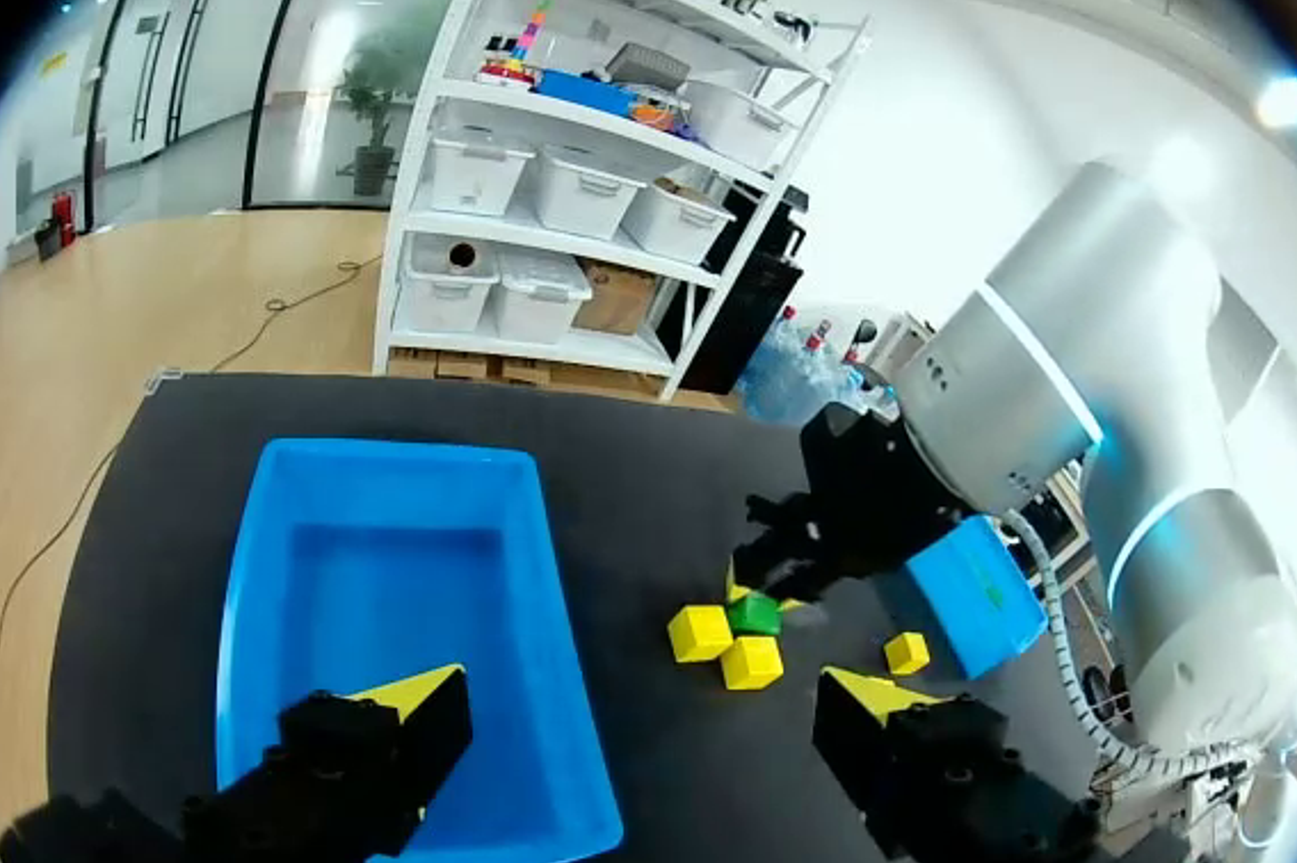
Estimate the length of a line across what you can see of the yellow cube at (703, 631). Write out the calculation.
Physical size: about 3.9 cm
Endpoints: (672, 639), (728, 625)
Size in pixels = sqrt((728 - 672)^2 + (639 - 625)^2) = 58 px
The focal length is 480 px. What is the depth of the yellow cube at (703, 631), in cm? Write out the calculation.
Depth = focal length * physical size / size in pixels = 480 * 3.9 / 58 = 32.3 cm
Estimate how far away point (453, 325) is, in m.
1.37
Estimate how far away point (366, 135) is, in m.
1.59
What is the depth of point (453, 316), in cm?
134.1
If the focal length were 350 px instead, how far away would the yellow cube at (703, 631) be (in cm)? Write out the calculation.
Depth = focal length * physical size / size in pixels = 350 * 3.9 / 58 = 23.5 cm
